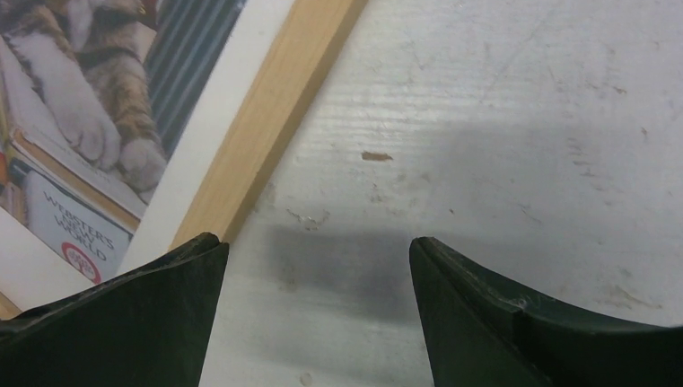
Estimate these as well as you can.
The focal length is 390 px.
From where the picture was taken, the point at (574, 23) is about 14 cm away.
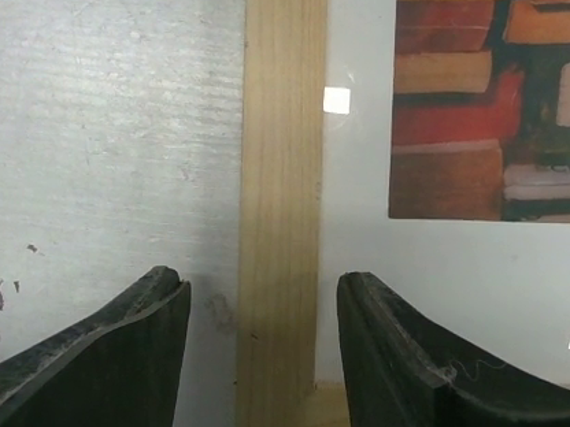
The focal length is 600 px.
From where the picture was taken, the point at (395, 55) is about 17 cm away.
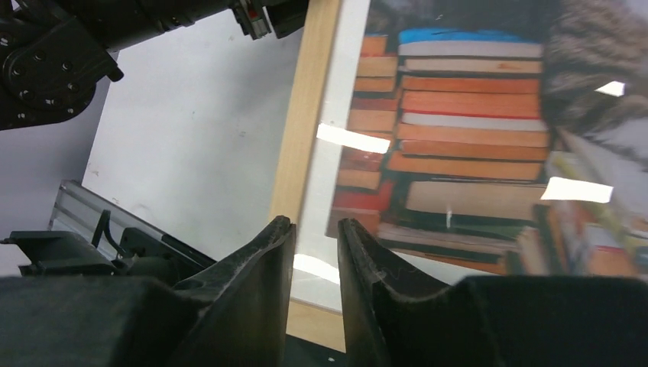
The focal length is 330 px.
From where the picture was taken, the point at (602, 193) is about 16 cm away.
